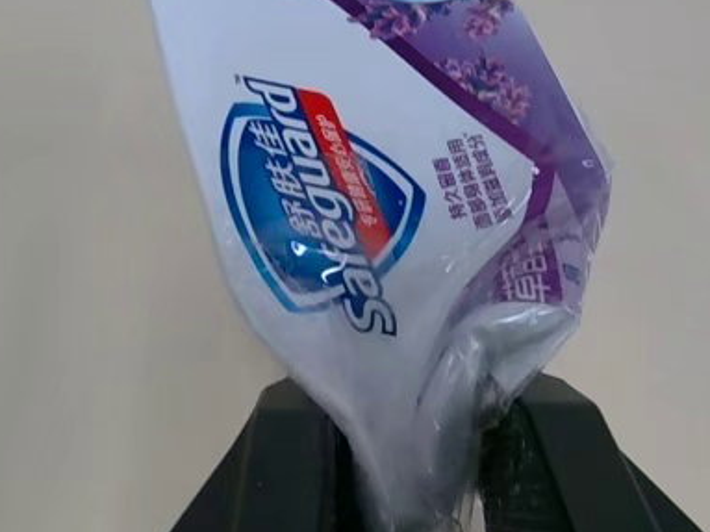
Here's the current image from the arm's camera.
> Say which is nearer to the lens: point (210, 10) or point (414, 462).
Point (414, 462)
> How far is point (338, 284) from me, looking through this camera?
8.5 centimeters
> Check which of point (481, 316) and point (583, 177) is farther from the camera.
Point (583, 177)
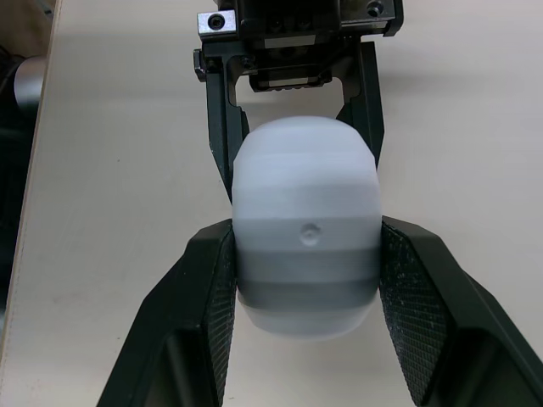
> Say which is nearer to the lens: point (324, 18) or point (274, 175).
Point (274, 175)
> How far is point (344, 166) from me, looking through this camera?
8.5 centimeters
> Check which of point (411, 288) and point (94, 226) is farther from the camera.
Point (94, 226)
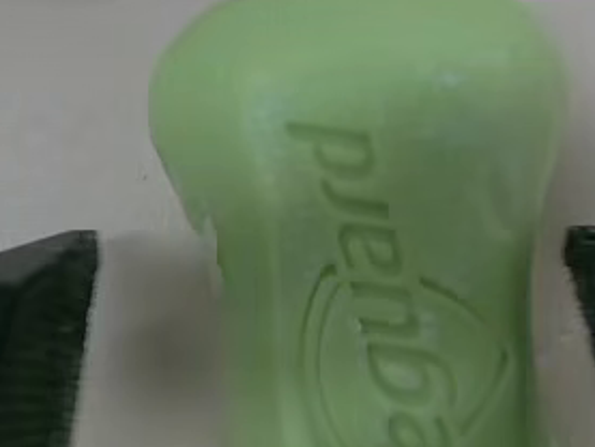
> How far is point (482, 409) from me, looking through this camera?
9.1 centimeters
